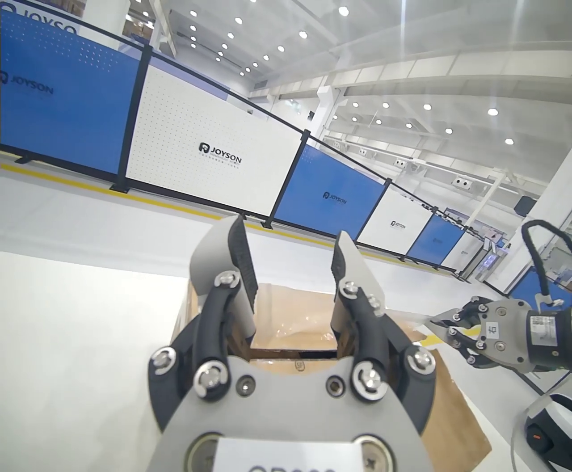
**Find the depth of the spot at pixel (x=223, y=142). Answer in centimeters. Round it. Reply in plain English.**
The z-distance from the camera to the spot at pixel (x=223, y=142) is 196cm.

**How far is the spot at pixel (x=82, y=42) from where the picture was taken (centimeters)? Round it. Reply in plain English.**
Along the camera's viewing axis, the spot at pixel (x=82, y=42) is 128cm out.

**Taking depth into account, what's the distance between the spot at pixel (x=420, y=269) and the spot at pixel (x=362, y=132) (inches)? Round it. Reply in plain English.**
The 3D distance between the spot at pixel (x=420, y=269) and the spot at pixel (x=362, y=132) comes to 237in.

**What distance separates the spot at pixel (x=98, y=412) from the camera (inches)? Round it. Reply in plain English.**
The spot at pixel (x=98, y=412) appears at a camera distance of 9in.

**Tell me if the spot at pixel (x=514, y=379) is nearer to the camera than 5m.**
Yes.

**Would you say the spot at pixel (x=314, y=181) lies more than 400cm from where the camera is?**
No.

